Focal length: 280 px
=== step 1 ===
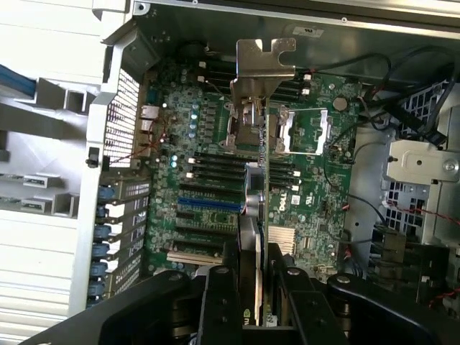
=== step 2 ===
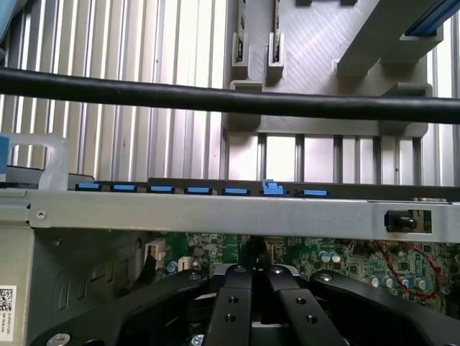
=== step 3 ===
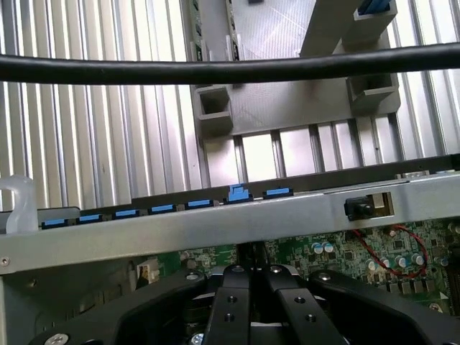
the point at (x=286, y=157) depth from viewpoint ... 29.1 centimeters
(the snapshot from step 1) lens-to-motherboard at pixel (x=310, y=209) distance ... 40.6 centimeters
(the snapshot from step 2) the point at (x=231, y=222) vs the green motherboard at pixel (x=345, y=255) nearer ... The point at (x=231, y=222)
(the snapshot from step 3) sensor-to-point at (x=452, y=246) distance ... 25.1 centimeters
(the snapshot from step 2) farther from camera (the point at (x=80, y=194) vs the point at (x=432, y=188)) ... The point at (x=432, y=188)
